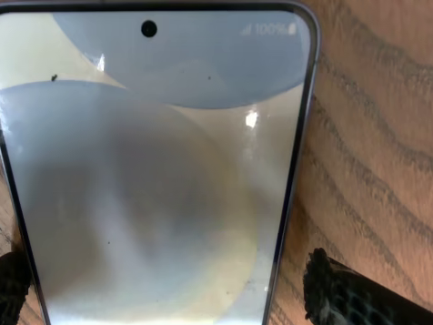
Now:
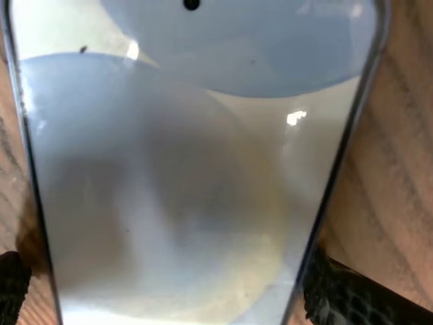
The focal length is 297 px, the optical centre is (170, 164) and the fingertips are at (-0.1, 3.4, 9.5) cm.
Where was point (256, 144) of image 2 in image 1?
[219, 150]
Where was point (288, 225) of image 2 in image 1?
[257, 222]
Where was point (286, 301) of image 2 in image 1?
[266, 294]
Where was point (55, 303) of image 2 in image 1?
[44, 313]
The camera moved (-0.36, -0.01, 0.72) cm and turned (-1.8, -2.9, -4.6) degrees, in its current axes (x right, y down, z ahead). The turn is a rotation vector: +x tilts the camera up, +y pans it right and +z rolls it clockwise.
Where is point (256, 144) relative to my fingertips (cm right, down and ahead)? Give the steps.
In image 1: (219, 150)
Lens distortion: small
Corrected for the turn = (219, 150) rotated by (1.8, 2.9, 4.6) degrees = (236, 145)
Disparity in x = 236 − 256 = -20 px
Pixels from centre = 236 − 170 = 66 px
Depth = (focal length × move right − pixels from centre × move ahead) / disparity = (297 × (-0.36) − 66 × 0.72) / (-20) = (-106.92 − 47.52) / (-20) = -154.44 / (-20) = 7.7 cm
Right of the camera = (x − centre x) × depth / focal length = (256 − 170) × 7.7 / 297 = 2.2 cm
Down from the camera = (y − centre y) × depth / focal length = (144 − 164) × 7.7 / 297 = -0.5 cm
From the fingertips = (right, down, depth) − fingertips = (2.2, -0.5, 7.7) − (-0.1, 3.4, 9.5) = (2.3, -3.9, -1.8) cm
If I closed now, would that point be between the fingertips? no
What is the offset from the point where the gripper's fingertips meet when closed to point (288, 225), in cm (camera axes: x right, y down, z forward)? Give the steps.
In image 1: (257, 222)
Lens distortion: small
Corrected for the turn = (257, 222) rotated by (1.8, 2.9, 4.6) degrees = (268, 221)
Disparity in x = 268 − 288 = -20 px
Pixels from centre = 268 − 170 = 98 px
Depth = (focal length × move right − pixels from centre × move ahead) / disparity = (297 × (-0.36) − 98 × 0.72) / (-20) = (-106.92 − 70.56) / (-20) = -177.48 / (-20) = 8.9 cm
Right of the camera = (x − centre x) × depth / focal length = (288 − 170) × 8.9 / 297 = 3.5 cm
Down from the camera = (y − centre y) × depth / focal length = (225 − 164) × 8.9 / 297 = 1.8 cm
From the fingertips = (right, down, depth) − fingertips = (3.5, 1.8, 8.9) − (-0.1, 3.4, 9.5) = (3.6, -1.6, -0.6) cm
If I closed now, would that point be between the fingertips? maybe
